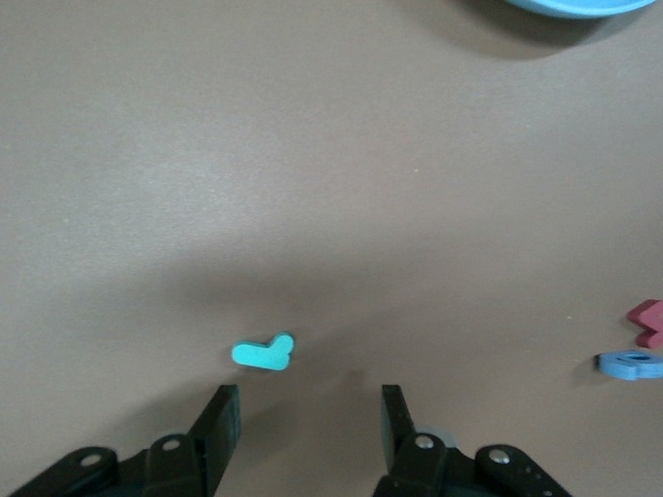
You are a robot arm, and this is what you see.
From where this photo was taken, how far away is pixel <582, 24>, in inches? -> 8.8 inches
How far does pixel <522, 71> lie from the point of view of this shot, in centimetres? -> 21.6 centimetres
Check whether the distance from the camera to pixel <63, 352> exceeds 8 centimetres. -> Yes
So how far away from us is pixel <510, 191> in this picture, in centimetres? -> 21.6 centimetres
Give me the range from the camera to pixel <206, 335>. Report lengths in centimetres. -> 18.1 centimetres
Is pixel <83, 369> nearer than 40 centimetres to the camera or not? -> Yes
